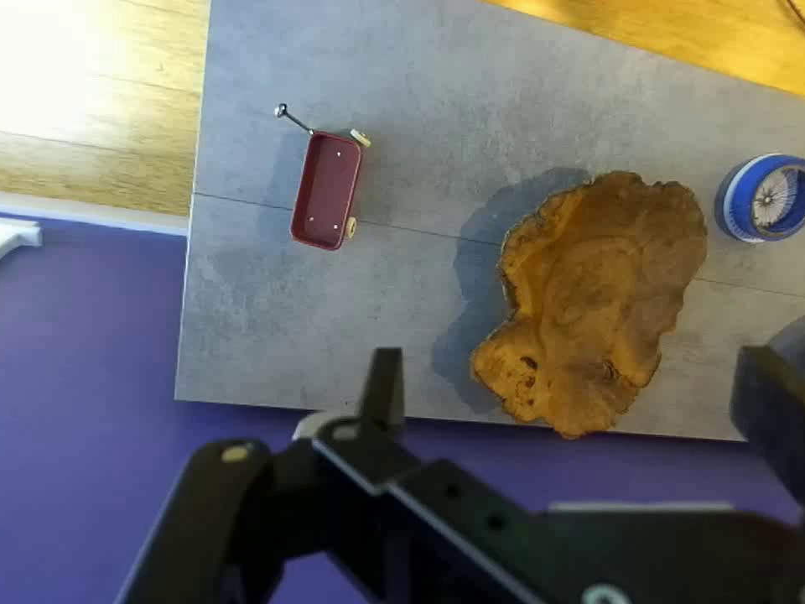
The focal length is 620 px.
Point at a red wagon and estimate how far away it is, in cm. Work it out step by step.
Pixel: (325, 192)
Edges: (301, 242), (322, 131)
Size in pixels = √((322 − 301)² + (242 − 131)²) = 113 px
Actual size ≈ 10.3 cm
Distance = focal length × actual size ÷ size in pixels = 620 × 10.3 ÷ 113 = 56.5 cm
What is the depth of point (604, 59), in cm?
60.6
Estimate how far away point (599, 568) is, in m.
0.075
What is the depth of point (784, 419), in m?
0.135
